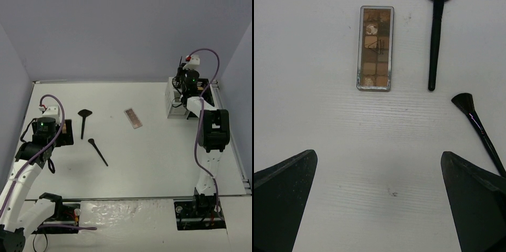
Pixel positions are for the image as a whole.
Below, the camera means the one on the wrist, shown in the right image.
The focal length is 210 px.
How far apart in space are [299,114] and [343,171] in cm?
11.3

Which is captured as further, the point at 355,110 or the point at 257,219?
the point at 355,110

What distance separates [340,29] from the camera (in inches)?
13.28

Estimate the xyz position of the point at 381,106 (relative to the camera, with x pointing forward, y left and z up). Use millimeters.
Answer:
(326, -2, 30)

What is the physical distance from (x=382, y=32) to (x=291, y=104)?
0.590 feet

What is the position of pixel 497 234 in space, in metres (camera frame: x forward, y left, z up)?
(0.074, -0.043, -0.040)

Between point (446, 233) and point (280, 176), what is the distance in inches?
11.39

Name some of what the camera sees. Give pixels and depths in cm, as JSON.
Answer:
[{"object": "flat pink-brown rectangular eyeshadow palette", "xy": [374, 48], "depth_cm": 32.5}, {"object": "straight black brush", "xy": [434, 46], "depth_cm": 31.6}]

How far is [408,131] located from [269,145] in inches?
8.66

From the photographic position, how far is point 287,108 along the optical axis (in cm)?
33.7

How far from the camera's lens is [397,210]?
0.32 meters

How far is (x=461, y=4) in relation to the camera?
32.5 cm

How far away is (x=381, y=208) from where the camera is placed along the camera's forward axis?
0.32m

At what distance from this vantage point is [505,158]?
0.31 m

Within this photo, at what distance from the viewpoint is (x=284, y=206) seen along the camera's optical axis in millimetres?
104

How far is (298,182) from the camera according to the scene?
0.396 ft

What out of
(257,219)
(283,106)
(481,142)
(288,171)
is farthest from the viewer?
(283,106)

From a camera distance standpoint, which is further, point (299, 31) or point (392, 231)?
point (299, 31)
